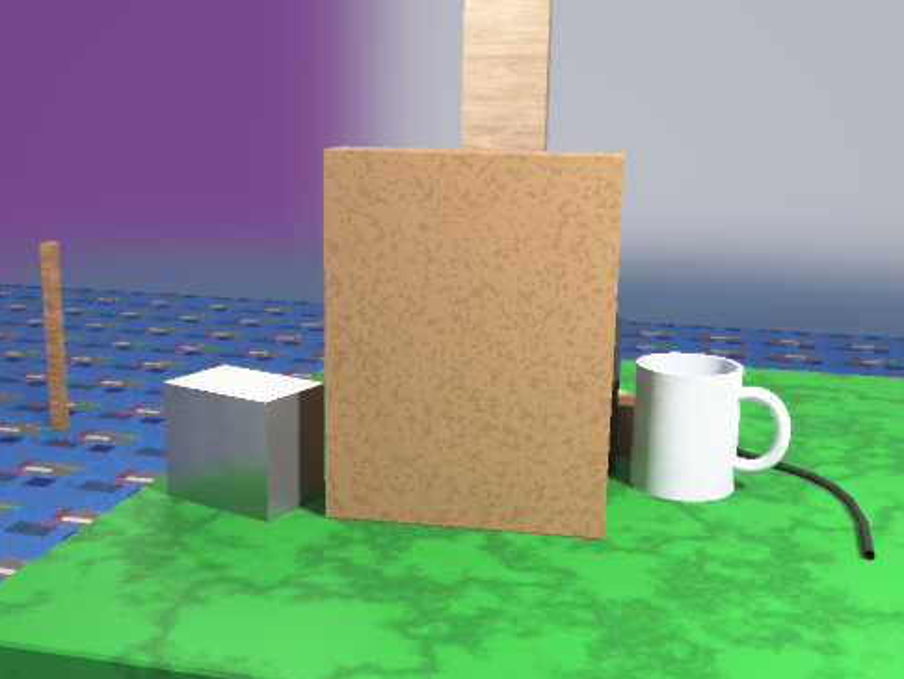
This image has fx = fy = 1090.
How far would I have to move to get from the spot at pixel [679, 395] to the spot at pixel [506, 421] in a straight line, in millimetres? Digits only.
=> 140
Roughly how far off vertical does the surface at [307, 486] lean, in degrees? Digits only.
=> 0
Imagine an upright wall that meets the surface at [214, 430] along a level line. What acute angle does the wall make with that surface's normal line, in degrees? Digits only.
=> 90
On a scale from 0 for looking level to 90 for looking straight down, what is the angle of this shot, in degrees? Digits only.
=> 12
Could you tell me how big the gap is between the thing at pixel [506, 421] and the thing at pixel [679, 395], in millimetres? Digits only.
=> 54
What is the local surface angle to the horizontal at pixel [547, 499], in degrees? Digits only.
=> 90
